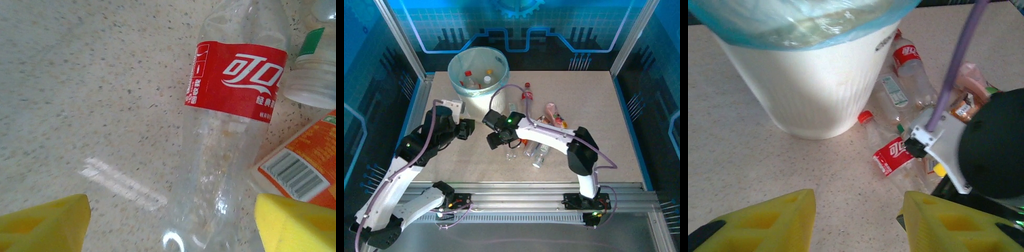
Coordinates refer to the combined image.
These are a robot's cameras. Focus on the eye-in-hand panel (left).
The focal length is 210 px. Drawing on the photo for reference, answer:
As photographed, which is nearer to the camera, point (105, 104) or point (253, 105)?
point (253, 105)

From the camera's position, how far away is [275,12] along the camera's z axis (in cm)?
13.4

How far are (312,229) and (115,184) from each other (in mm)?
173

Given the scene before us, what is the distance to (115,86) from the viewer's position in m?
0.191

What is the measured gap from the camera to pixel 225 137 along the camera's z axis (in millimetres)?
141

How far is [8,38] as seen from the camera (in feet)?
0.631

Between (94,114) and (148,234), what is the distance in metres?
0.131

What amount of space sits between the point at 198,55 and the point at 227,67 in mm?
25

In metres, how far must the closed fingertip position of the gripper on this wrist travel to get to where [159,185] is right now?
0.109

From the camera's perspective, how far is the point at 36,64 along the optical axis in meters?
0.193

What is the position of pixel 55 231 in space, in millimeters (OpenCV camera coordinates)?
(-37, 34, 66)

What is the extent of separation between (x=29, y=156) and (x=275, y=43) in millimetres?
235

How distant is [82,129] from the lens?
19.8 centimetres

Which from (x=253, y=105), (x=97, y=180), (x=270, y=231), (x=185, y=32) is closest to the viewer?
(x=270, y=231)

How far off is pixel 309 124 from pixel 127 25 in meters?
0.175

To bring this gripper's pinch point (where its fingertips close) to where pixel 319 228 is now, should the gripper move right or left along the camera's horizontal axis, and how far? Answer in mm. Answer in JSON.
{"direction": "right", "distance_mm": 47}

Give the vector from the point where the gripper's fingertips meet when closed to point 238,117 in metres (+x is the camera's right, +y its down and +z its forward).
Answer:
(0.044, -0.041, 0.039)

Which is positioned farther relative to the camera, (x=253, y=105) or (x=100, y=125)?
(x=100, y=125)

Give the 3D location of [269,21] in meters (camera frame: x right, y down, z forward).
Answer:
(0.066, -0.070, 0.132)

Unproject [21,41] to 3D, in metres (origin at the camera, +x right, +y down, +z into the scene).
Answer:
(-0.139, -0.082, 0.192)

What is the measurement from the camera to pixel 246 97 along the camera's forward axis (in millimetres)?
128

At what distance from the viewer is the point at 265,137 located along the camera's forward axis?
0.188 meters

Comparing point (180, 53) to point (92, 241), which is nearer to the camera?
point (180, 53)

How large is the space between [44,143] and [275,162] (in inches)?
8.16

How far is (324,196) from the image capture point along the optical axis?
0.426ft

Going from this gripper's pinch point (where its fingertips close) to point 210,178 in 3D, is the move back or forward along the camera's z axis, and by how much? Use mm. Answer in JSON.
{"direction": "forward", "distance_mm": 61}

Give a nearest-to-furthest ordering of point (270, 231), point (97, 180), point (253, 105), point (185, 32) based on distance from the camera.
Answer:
1. point (270, 231)
2. point (253, 105)
3. point (185, 32)
4. point (97, 180)
